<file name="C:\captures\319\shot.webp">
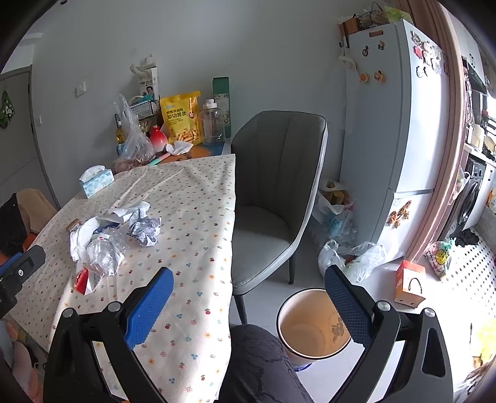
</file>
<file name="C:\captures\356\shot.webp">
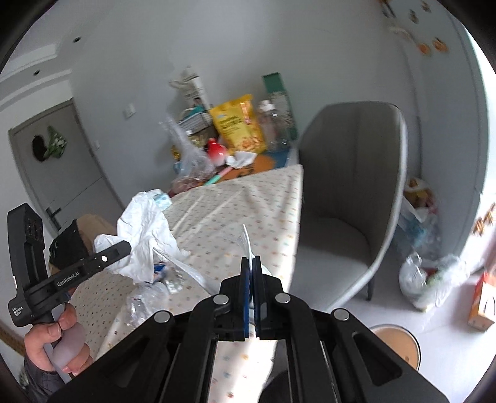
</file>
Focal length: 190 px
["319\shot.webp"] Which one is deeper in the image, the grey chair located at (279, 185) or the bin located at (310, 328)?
the grey chair

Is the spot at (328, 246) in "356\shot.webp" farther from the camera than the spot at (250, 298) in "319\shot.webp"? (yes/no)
no

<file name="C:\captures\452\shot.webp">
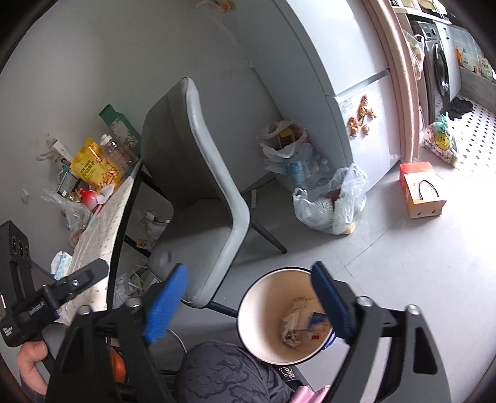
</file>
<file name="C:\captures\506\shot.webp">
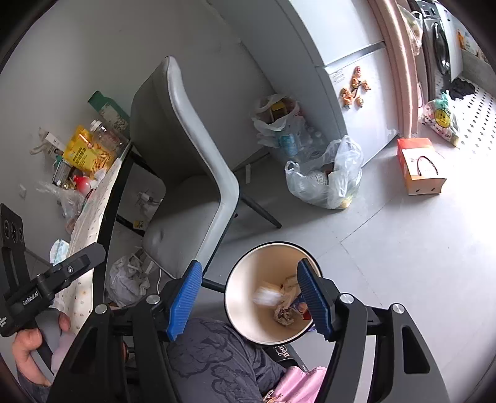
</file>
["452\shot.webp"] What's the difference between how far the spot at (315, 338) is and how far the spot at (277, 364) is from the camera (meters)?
0.168 m

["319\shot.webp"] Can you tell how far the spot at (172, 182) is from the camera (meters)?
0.532 m

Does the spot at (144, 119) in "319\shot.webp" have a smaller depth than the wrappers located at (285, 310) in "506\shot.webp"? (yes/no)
no

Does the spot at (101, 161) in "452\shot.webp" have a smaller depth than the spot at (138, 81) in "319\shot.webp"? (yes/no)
yes

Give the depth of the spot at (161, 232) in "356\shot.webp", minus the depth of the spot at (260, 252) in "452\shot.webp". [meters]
-0.812 m

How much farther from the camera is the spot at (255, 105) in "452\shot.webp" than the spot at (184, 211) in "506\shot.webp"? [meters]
0.284 m

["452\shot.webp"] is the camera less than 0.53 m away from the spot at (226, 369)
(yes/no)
yes

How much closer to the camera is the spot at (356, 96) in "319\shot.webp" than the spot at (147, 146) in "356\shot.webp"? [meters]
0.448 m

